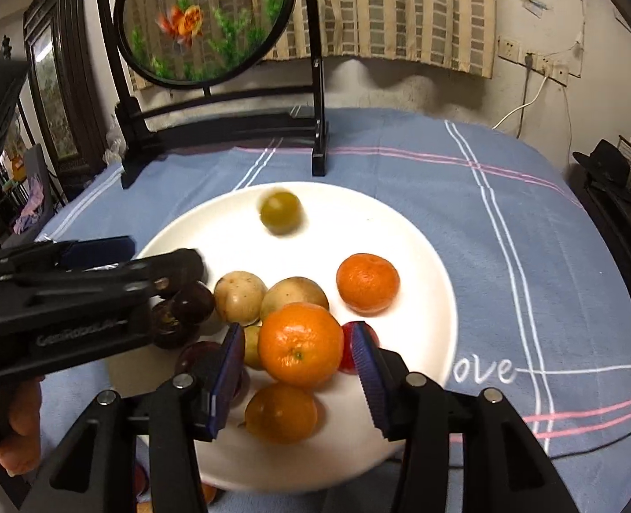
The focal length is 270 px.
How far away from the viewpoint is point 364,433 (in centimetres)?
12.6

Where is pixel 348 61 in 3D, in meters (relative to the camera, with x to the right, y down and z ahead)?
(0.126, -0.686, 0.770)

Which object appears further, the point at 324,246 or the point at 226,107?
the point at 226,107

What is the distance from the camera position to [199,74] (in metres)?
0.31

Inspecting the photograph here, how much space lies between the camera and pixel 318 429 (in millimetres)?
136

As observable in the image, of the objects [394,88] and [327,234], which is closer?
[327,234]

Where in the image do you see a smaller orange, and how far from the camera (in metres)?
[368, 283], 0.172 metres

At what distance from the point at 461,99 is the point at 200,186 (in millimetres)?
942

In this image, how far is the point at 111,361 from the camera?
0.452ft

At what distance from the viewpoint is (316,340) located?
124mm

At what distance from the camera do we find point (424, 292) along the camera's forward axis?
0.601 feet

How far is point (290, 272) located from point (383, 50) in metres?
0.83

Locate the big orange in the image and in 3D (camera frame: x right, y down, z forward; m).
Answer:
[300, 344], at (-0.007, 0.042, 0.124)

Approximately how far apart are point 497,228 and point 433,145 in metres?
0.18

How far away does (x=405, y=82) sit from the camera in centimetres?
78.6

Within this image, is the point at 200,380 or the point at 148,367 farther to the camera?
the point at 148,367

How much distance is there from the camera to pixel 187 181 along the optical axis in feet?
1.13

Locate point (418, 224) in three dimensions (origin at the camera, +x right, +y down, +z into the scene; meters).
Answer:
(0.102, -0.032, 0.253)

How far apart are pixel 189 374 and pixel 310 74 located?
1029 mm
